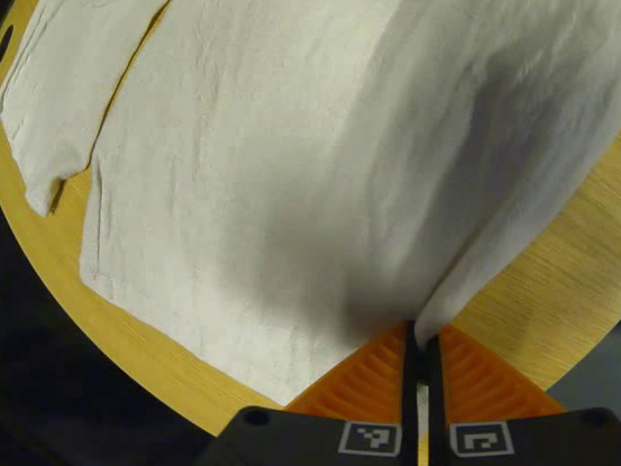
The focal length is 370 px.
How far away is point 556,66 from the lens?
9.0 centimetres

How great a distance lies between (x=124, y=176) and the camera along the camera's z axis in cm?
18.9

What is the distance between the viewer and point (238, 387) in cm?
20.3

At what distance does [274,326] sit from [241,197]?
71 mm

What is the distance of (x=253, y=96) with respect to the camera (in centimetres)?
14.2

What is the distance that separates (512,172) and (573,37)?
0.063 m

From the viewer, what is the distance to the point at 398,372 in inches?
4.27

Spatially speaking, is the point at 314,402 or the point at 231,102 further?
the point at 231,102

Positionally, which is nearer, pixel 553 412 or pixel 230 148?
pixel 553 412

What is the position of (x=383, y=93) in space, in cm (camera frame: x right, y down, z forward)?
(2.5, -5.7, 11.9)

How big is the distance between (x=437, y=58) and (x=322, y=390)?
0.432ft

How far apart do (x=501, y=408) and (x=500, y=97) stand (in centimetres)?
11.4

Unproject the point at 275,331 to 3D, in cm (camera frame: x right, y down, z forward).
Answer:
(-2.0, 5.5, 17.3)

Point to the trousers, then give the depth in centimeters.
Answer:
(380, 61), 11.6 centimeters

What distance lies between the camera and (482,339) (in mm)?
136

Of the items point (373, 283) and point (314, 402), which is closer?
point (314, 402)

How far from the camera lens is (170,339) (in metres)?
0.213

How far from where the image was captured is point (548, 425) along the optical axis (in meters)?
0.059
